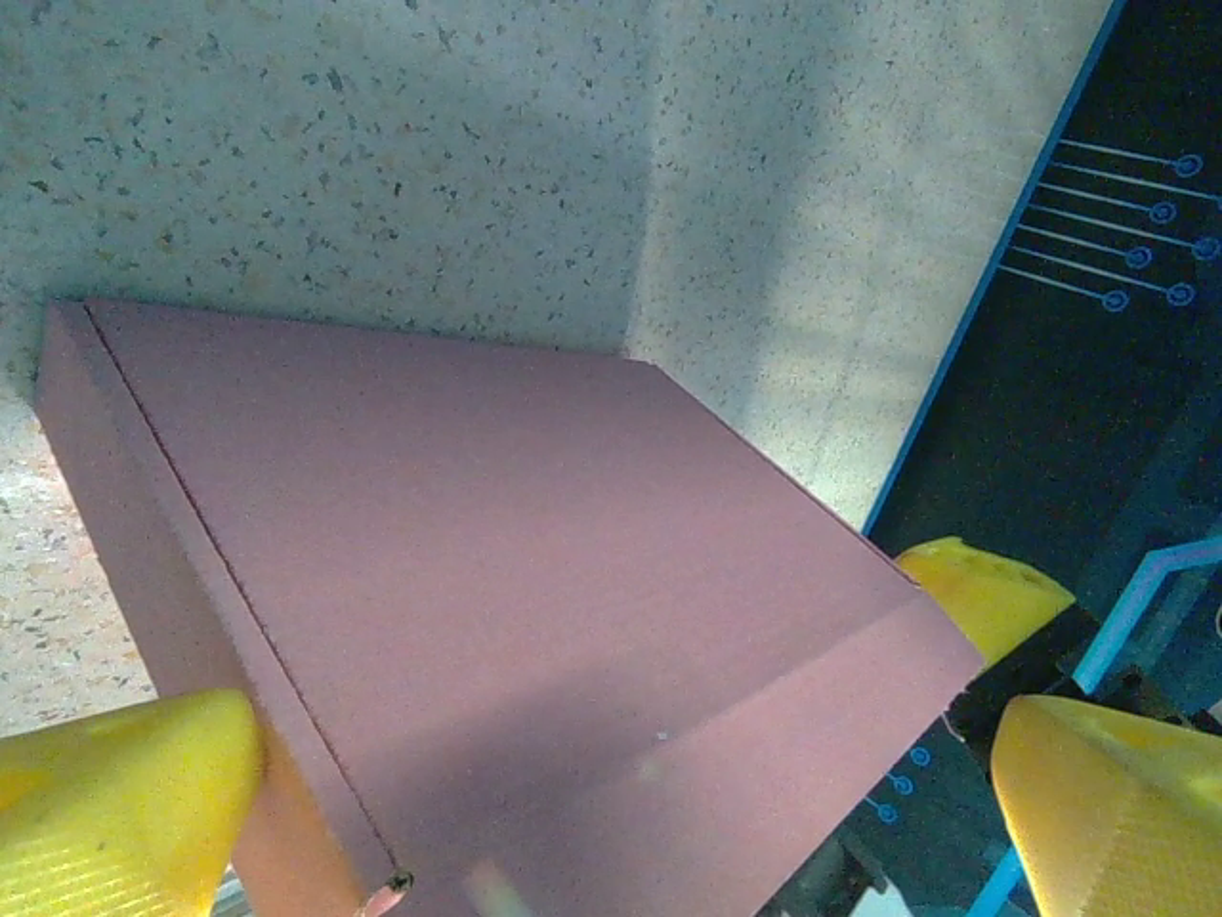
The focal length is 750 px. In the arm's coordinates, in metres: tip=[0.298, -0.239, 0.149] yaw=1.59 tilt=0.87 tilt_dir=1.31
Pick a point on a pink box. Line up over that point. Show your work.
Pink box: at (545, 635)
Spot straight below the gripper: (294, 466)
Offset right in the picture ~ 0.015 m
Offset up in the picture ~ -0.021 m
Picture right, in the arm's axes = (cos(yaw), sin(yaw)) = (cos(1.59), sin(1.59)) = (-0.019, 1.000)
Picture up, in the arm's axes = (-sin(yaw), cos(yaw)) = (-1.000, -0.019)
Move = offset right * picture right + offset up * picture up = 0.015 * (-0.019, 1.000) + (-0.021) * (-1.000, -0.019) = (0.021, 0.015) m
Goal = tip + move = (0.298, -0.239) + (0.021, 0.015) = (0.319, -0.224) m
Length of the move = sqrt(0.021**2 + 0.015**2) = 0.026 m
Lined up before the move (within 0.02 m)? 0.026 >= 0.02, so no
